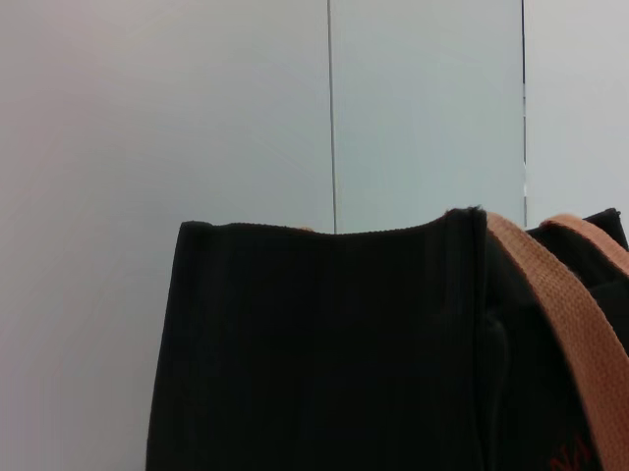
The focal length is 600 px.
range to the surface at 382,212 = 67.4 cm
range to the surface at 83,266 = 41.5 cm
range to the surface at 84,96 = 41.2 cm
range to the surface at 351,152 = 63.1 cm
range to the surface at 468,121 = 79.7 cm
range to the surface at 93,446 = 42.7 cm
